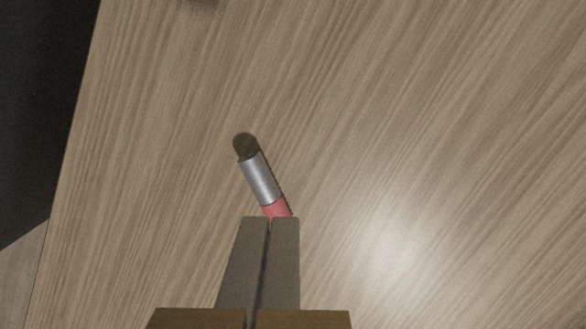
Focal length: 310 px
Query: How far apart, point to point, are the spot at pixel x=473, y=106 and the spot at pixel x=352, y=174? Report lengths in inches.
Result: 3.7 inches
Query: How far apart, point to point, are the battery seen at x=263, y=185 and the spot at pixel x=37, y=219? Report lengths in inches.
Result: 40.4 inches
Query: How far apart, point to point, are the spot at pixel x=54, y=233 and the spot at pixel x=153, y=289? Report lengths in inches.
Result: 3.6 inches
